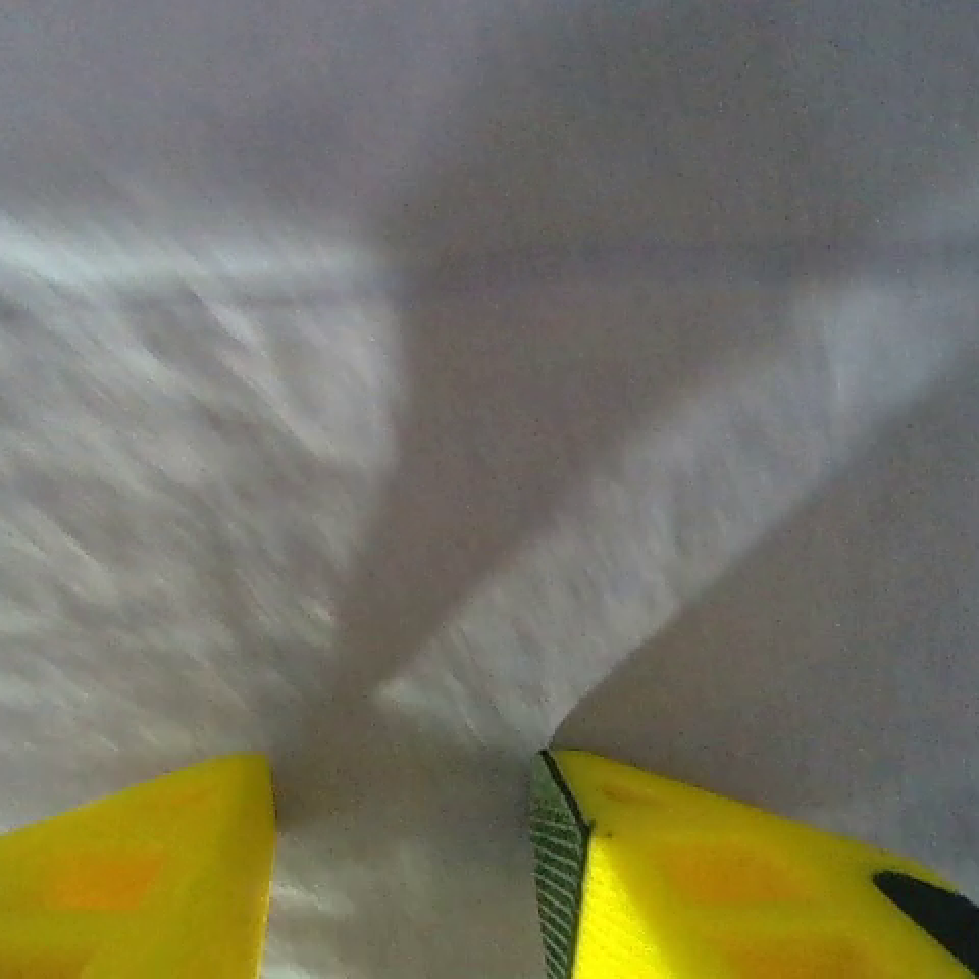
Projected onto the approach axis, the distance from the fingertips to the t-shirt at pixel (x=158, y=408) comes to 1.7 centimeters.
To reach the t-shirt at pixel (x=158, y=408), the hand has to go left.
Per the wrist feed, pointing the jaws at the t-shirt at pixel (x=158, y=408) needs a move up.
